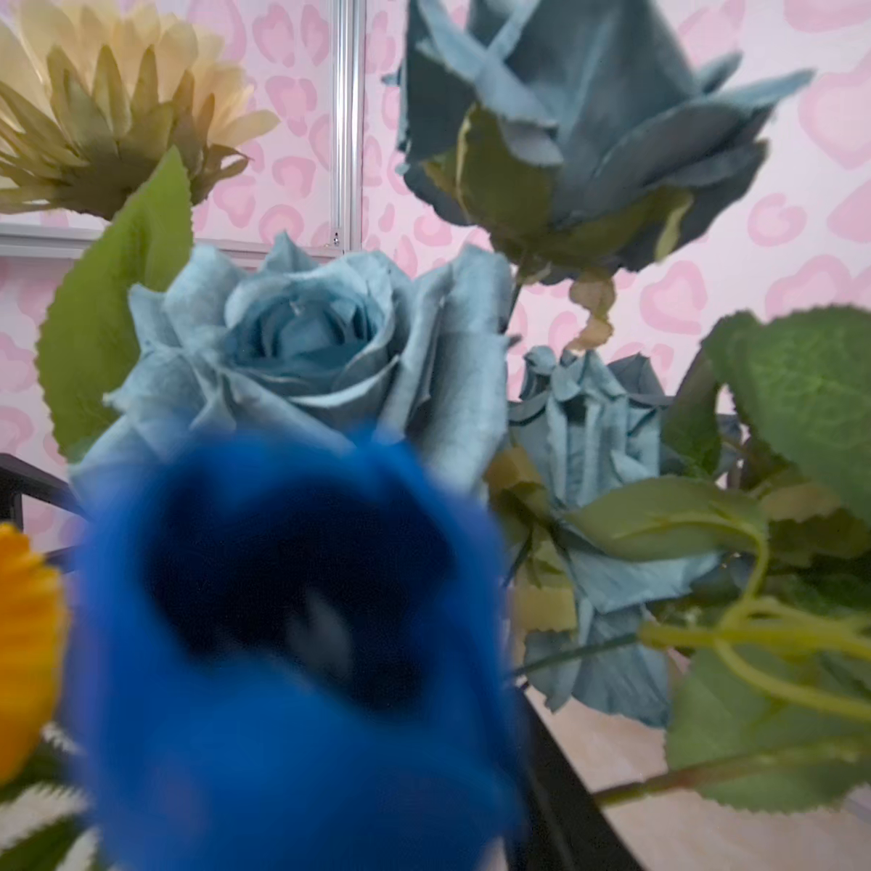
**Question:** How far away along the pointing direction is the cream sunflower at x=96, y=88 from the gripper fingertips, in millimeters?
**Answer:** approximately 115 mm

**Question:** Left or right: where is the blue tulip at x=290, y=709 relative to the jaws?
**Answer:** left

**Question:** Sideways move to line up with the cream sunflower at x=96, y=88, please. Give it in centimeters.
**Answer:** 8.8 cm left

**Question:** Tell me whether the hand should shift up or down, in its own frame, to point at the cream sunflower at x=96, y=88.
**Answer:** up

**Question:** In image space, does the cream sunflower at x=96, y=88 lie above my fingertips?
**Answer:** yes

